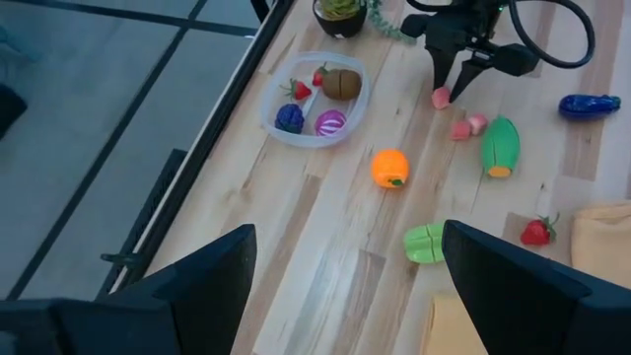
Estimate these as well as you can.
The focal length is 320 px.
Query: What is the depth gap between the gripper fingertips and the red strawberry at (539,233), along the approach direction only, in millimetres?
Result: 246 millimetres
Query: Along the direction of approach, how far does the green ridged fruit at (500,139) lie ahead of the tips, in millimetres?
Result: 326 millimetres
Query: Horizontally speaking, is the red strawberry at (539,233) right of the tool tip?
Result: yes
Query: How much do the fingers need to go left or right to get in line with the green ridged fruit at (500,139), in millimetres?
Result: 234 millimetres right
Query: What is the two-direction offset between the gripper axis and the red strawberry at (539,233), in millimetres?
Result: 259 millimetres right, 136 millimetres down
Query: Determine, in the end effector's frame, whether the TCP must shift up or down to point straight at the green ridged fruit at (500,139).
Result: down
